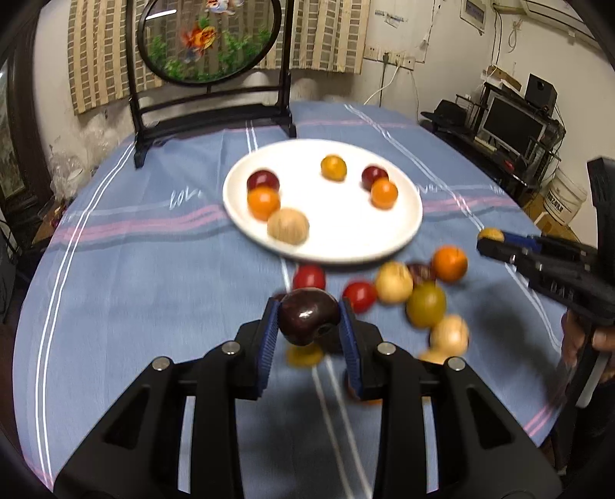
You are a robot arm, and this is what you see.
**Which would the camera see as farther away: the point at (441,272) or the point at (265,91)?**
the point at (265,91)

**Where in the image can you see the blue striped cloth?**
(154,269)

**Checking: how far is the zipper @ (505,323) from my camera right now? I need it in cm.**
I can't find the zipper in this picture.

**Point to a dark purple fruit.**
(308,315)

**Less than 20 cm between the lens and the point at (398,173)?**
no

